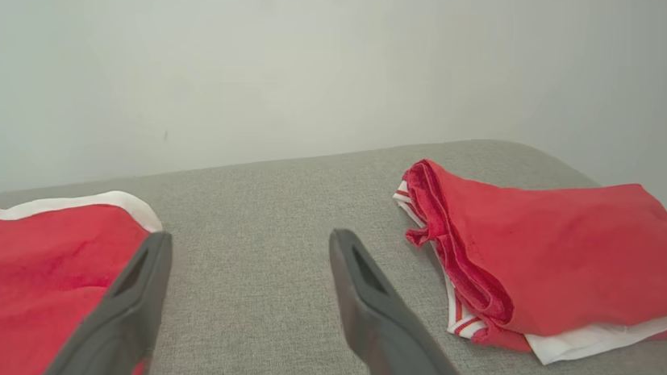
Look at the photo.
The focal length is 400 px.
**Measure the straight-line distance from point column 236, row 206 to point column 472, row 247. Measure in centimetres.**
20.9

**Need depth of point column 472, row 247 from the camera. Measure in centimetres.**
26.1

**What's the depth to point column 399, row 209 in centimetres?**
36.2

